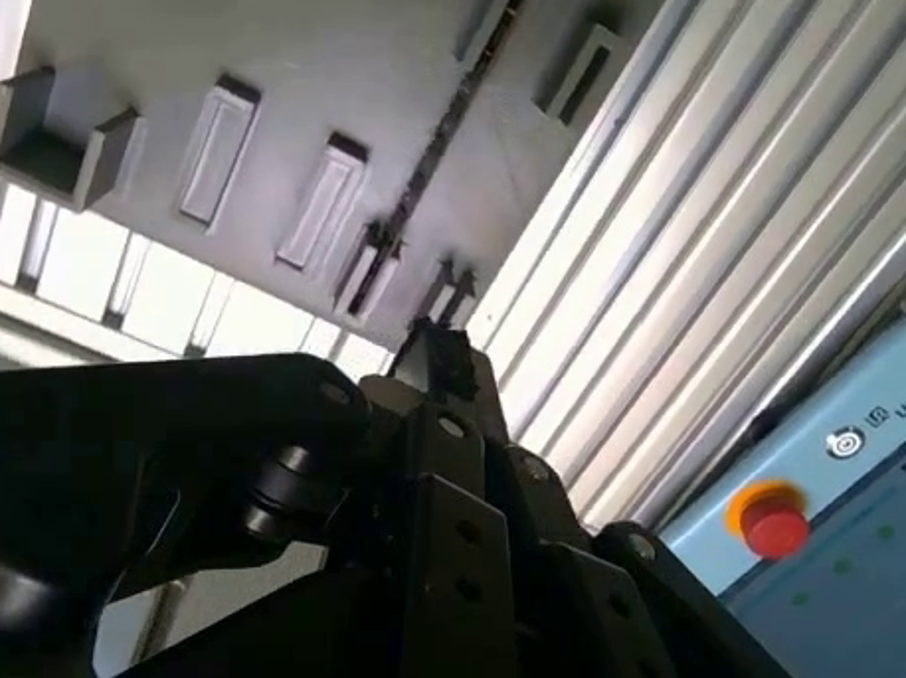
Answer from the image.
**Question:** width of the red button at x=772, y=526 in mm?
**Answer:** 28

**Question:** Find the distance between the red button at x=772, y=526 and the camera. Give it in mm.
**Answer:** 361

